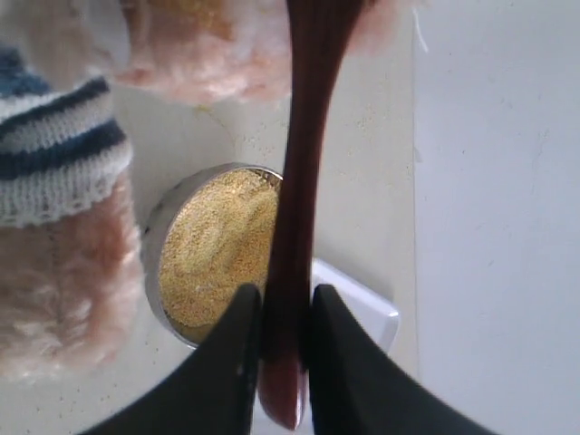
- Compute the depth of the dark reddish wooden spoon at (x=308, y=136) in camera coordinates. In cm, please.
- Its depth is about 11 cm.
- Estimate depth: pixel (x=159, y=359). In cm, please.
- The camera is 37 cm from pixel (x=159, y=359).
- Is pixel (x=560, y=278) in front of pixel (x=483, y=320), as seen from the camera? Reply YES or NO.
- YES
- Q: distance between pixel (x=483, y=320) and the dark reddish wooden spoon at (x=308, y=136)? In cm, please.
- Close to 59 cm.
